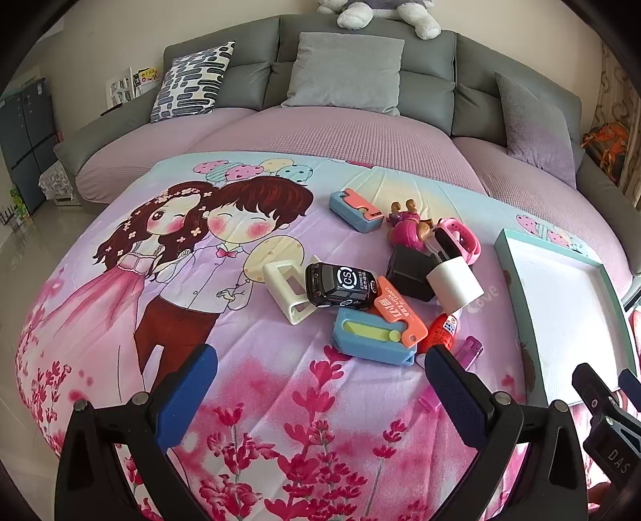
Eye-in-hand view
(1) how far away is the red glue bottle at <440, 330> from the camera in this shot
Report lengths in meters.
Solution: about 0.188 m
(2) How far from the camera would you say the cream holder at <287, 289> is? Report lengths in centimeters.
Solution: about 19.6 cm
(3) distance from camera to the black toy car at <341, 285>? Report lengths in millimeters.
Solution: about 179 mm
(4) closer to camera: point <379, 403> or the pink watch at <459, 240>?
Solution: point <379, 403>
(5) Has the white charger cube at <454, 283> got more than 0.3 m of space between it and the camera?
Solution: nope
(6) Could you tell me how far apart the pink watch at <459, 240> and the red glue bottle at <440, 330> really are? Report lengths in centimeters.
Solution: about 11.6 cm
